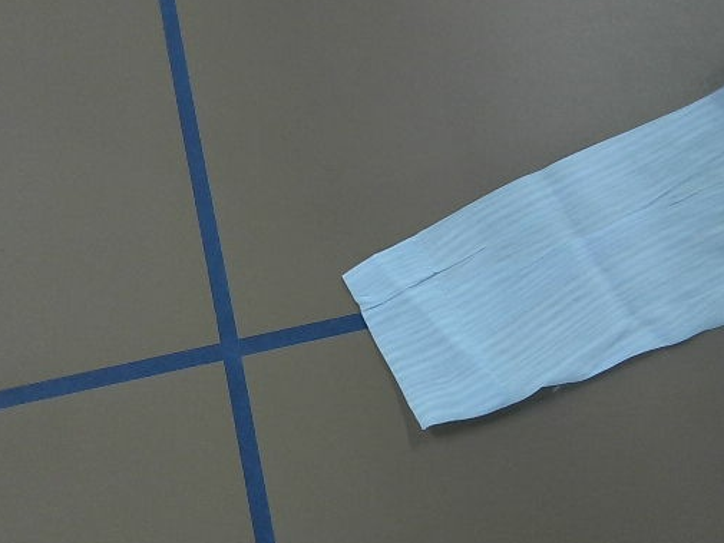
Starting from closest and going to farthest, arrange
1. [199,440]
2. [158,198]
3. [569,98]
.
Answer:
1. [199,440]
2. [158,198]
3. [569,98]

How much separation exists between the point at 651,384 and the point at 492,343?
0.303 ft

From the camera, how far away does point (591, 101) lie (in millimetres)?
424

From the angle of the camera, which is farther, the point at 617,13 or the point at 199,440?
the point at 617,13

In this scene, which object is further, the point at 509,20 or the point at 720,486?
the point at 509,20

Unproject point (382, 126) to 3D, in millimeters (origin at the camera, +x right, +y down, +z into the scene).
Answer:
(12, -89, 414)

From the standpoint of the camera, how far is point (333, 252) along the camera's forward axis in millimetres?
389

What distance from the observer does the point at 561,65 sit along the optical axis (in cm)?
43.0

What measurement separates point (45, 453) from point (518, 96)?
34.5 cm

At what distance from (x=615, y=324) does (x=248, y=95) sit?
0.259 meters

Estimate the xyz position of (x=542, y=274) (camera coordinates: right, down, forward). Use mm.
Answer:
(105, 2, 388)

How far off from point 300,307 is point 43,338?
0.143 m

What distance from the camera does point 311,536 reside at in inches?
13.57

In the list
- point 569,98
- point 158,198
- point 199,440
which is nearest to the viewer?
point 199,440

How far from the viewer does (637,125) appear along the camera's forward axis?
1.378ft

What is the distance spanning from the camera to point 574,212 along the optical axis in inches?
15.73

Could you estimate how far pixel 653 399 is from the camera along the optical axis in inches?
14.60

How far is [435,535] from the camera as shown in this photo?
347 millimetres

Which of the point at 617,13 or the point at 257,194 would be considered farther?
the point at 617,13

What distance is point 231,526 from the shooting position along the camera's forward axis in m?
0.345

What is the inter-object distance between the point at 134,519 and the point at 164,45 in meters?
0.284

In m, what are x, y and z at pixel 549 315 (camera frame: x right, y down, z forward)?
(0.107, 0.025, 0.380)

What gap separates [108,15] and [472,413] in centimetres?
33.5
